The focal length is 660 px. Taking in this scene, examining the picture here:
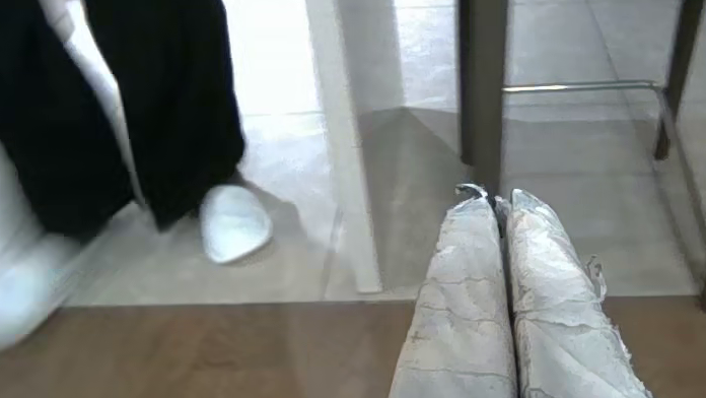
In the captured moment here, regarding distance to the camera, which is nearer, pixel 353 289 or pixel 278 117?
pixel 353 289

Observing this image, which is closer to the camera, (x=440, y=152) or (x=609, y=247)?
(x=609, y=247)

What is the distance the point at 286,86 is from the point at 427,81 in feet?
1.112

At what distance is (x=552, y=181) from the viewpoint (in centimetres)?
121.2

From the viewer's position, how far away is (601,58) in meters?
1.581

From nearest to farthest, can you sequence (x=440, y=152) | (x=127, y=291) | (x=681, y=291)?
(x=681, y=291)
(x=127, y=291)
(x=440, y=152)

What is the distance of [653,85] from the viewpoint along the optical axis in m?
1.150

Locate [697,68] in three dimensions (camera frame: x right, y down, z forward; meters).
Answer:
(0.813, -0.311, 1.488)

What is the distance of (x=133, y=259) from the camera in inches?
46.89

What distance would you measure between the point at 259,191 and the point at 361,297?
0.369 metres

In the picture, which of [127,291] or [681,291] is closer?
[681,291]

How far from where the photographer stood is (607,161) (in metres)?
1.245

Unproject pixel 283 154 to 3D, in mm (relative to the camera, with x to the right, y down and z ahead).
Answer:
(-138, -88, 1401)

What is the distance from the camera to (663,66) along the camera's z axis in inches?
59.66

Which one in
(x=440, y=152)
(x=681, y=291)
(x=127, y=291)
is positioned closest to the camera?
(x=681, y=291)

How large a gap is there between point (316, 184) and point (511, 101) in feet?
1.629

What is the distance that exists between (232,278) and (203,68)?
343mm

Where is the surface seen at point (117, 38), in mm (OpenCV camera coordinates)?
(-338, -231, 1028)

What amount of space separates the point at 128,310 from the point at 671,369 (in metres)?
0.833

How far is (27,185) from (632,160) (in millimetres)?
1055

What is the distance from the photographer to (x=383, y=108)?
115.0cm

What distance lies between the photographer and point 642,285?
0.975m

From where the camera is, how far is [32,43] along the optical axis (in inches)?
38.89
